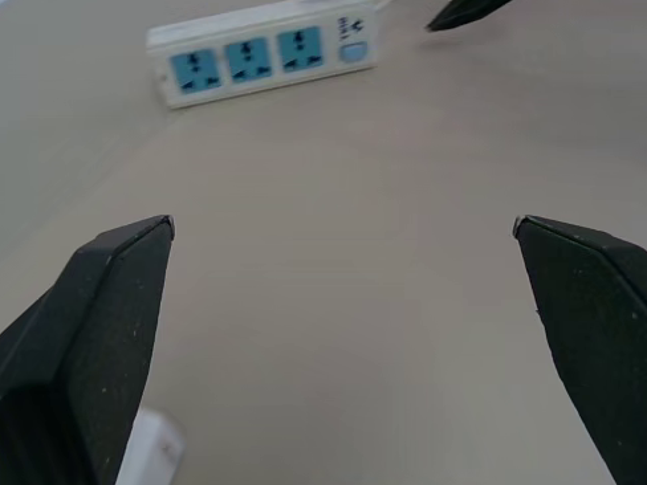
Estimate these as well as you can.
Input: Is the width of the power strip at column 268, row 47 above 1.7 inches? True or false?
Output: True.
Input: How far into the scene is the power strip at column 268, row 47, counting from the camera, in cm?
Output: Its depth is about 39.4 centimetres.
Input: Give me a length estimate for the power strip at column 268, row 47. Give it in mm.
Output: Probably 171 millimetres.
